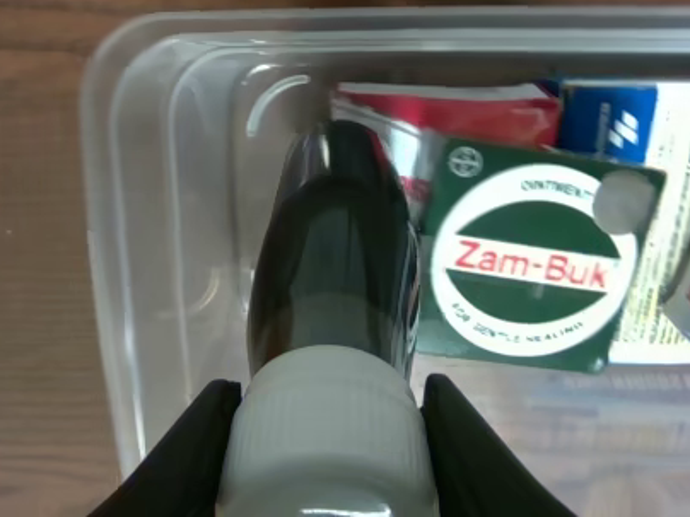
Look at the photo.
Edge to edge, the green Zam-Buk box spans 0.059 metres.
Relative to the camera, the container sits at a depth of 0.243 metres.
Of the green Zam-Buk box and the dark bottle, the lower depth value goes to the dark bottle.
